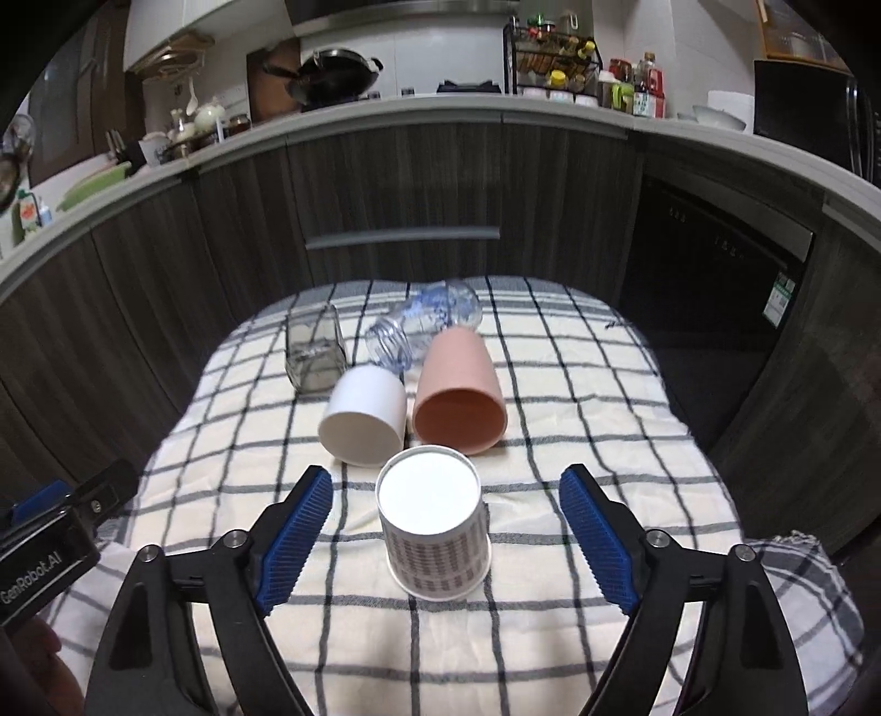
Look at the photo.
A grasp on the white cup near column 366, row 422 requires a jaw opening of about 6.2cm.
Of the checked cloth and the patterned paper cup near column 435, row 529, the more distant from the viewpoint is the checked cloth.
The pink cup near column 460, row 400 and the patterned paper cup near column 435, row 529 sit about 13.3cm from each other.
